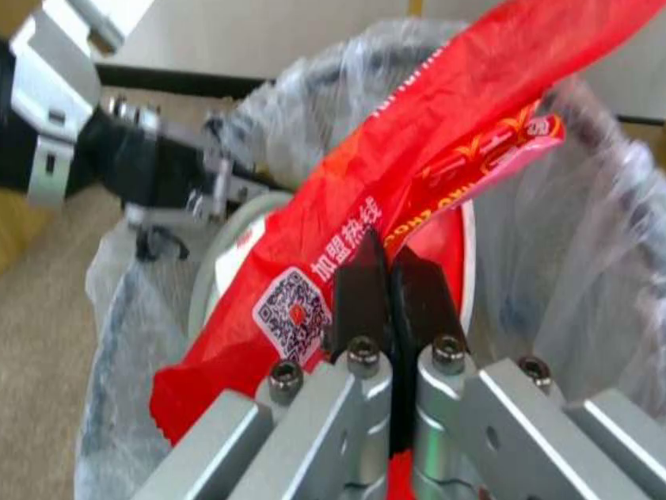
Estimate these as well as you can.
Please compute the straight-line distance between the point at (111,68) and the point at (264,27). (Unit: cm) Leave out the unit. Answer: 41.6
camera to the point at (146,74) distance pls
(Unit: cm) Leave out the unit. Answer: 96.8
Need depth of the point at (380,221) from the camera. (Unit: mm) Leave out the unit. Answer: 137
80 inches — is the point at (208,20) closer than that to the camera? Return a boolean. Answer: True
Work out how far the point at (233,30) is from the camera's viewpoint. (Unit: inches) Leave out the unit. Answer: 35.7
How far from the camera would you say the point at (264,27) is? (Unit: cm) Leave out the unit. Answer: 89.6
